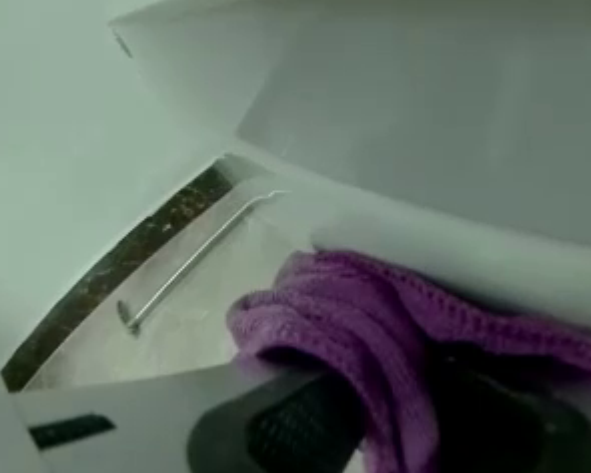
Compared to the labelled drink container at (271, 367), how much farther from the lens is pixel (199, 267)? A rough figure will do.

can't see any labelled drink container

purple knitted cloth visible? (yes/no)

yes

